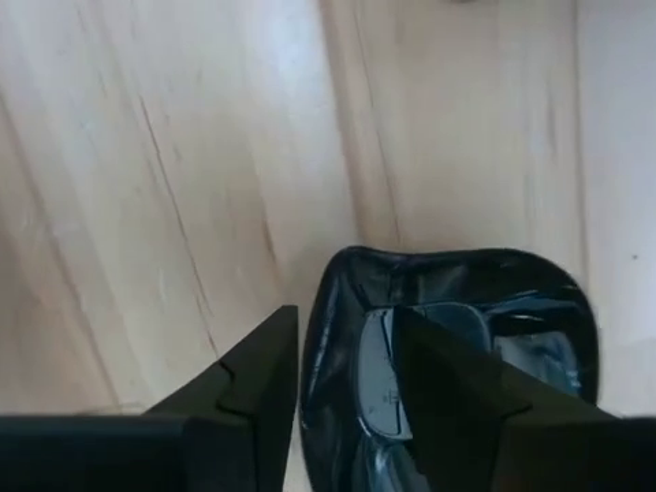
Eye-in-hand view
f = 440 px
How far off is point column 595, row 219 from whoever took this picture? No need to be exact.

Around 14 cm.

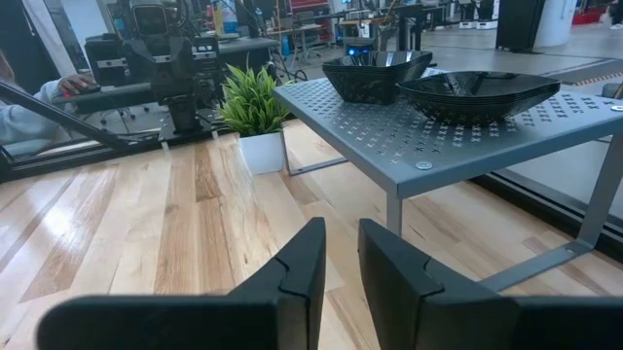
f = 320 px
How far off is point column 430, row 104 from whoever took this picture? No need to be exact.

Around 24 cm.

